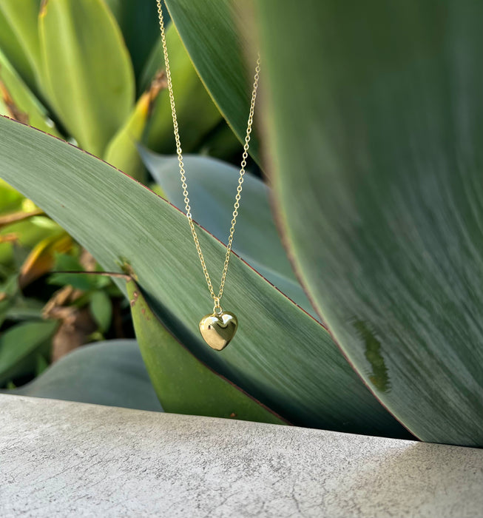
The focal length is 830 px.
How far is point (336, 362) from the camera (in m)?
0.307
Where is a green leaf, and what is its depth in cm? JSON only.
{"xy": [220, 212], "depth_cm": 41.9}
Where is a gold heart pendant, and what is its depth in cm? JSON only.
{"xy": [218, 329], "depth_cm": 30.9}
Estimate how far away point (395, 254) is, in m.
0.252
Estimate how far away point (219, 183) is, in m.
0.435
